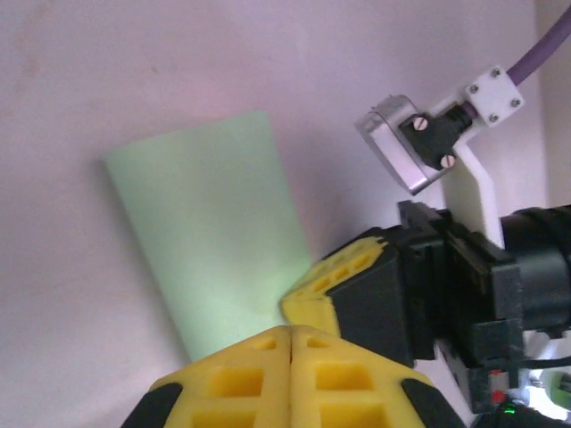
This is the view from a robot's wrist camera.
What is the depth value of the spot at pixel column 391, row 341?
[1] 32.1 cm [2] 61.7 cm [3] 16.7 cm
3
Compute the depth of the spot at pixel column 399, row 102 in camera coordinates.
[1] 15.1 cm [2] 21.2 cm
1
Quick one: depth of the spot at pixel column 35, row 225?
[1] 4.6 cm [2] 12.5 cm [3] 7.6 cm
2
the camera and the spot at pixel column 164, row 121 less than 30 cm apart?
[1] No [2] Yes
2
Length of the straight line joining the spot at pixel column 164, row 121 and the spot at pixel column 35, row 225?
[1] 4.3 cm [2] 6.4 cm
2
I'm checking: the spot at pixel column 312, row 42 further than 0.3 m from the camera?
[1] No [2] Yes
1
